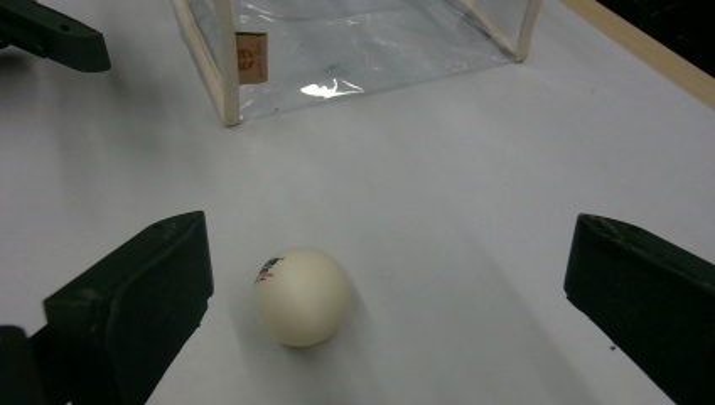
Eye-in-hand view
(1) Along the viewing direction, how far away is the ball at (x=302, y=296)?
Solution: I'd say 5.4 in.
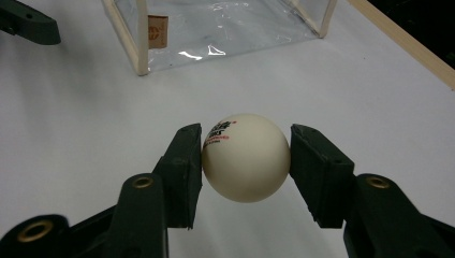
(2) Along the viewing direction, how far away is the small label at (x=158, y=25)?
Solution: I'd say 7.7 in.
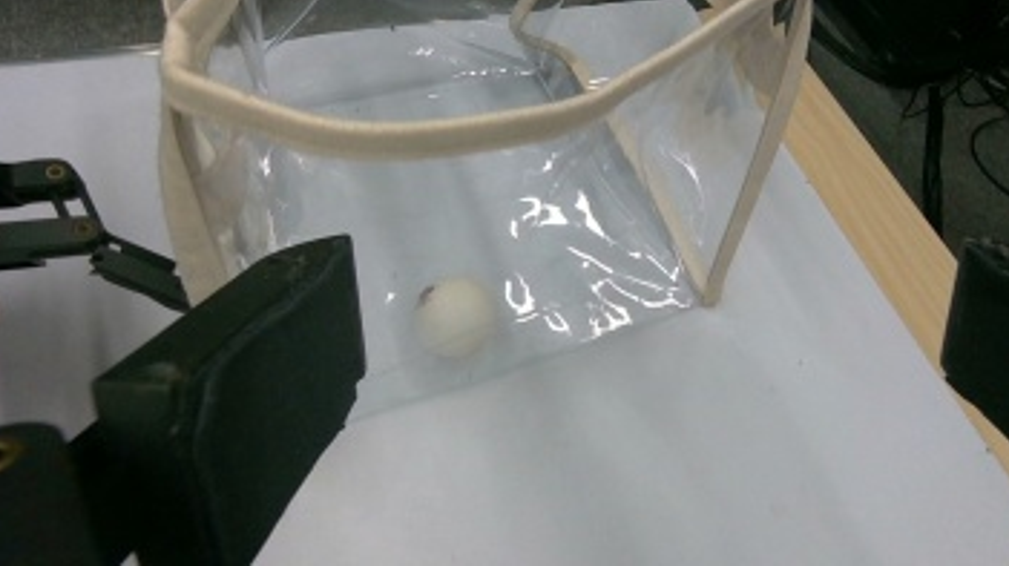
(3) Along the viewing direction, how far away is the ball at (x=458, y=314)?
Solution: I'd say 12.0 in.
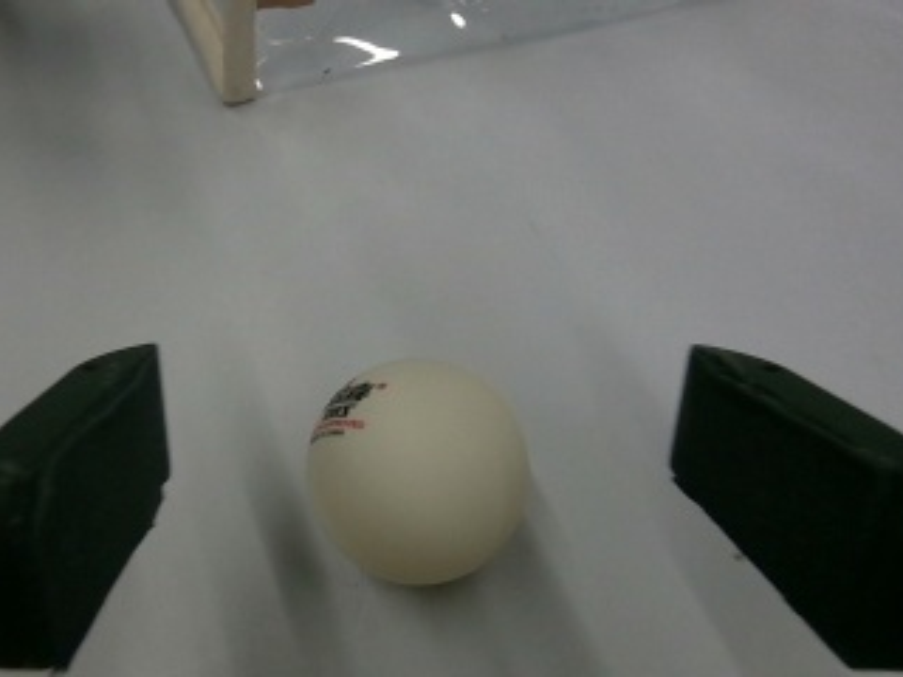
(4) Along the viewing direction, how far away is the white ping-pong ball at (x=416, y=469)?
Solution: I'd say 3.7 in.
